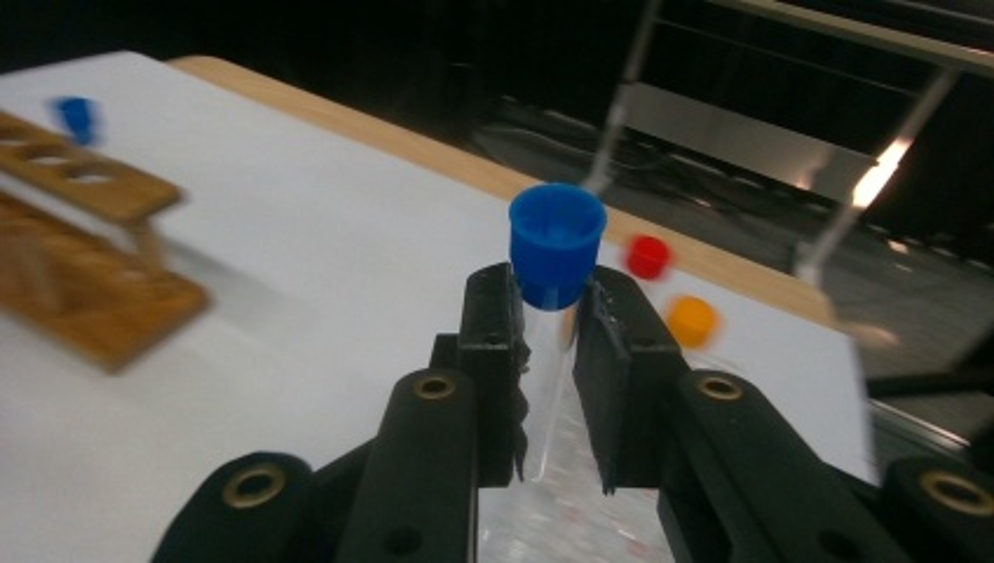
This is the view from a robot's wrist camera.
**longest dimension the blue cap near (x=556, y=214)
Report lengths in millimeters.**
20 millimetres

**Edge to edge, how wide is the blue cap near (x=556, y=214)?
(A) 27 millimetres
(B) 13 millimetres**
(B) 13 millimetres

**Tell me the distance between the camera and the blue cap near (x=556, y=214).
(A) 76 millimetres
(B) 36 millimetres
(C) 17 millimetres**
(A) 76 millimetres

